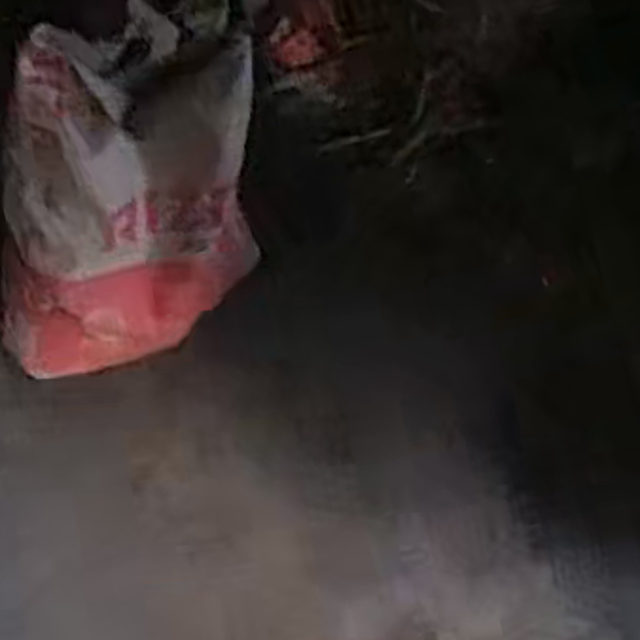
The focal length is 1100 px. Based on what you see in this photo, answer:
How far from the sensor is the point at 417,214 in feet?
5.029

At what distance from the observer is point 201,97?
1188 mm

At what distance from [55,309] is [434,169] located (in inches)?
21.73

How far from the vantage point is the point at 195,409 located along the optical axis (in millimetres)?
1439

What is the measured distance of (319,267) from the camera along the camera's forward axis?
1522mm

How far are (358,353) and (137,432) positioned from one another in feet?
1.097

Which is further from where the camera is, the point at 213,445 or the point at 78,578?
the point at 213,445

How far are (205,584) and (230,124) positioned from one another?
1.739 feet

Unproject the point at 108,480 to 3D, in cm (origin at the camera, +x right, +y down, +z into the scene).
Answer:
(-26.3, 19.9, 135.1)

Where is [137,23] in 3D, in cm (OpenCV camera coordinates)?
(-18.5, -29.8, 112.0)

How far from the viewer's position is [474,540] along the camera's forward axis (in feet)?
4.440

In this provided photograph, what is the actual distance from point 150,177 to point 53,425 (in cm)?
35.8

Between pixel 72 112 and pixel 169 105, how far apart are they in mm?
103

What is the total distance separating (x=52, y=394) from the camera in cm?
143.1

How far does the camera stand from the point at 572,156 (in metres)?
1.563

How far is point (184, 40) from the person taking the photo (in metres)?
1.150

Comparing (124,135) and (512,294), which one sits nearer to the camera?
(124,135)

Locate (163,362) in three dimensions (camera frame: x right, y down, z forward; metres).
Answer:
(-0.207, 0.057, 1.446)

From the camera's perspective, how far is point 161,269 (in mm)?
1326

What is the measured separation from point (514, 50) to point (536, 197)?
0.270 m
